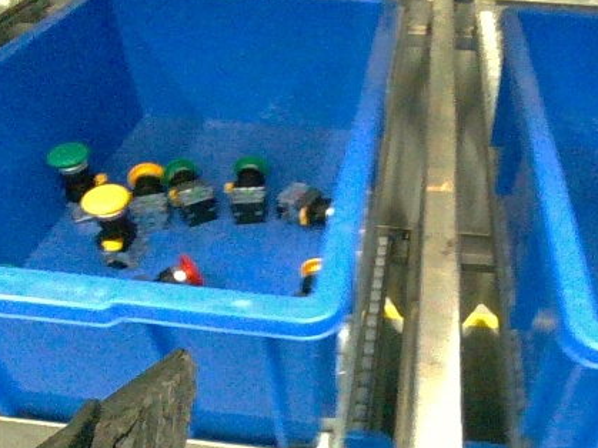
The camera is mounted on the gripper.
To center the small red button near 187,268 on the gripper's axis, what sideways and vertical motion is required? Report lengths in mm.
left 174 millimetres; down 201 millimetres

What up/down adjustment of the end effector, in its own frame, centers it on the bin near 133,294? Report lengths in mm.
down 99 millimetres

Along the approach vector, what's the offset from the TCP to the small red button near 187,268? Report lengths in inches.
approx. 14.1 inches

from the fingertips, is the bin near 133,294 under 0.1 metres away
nope

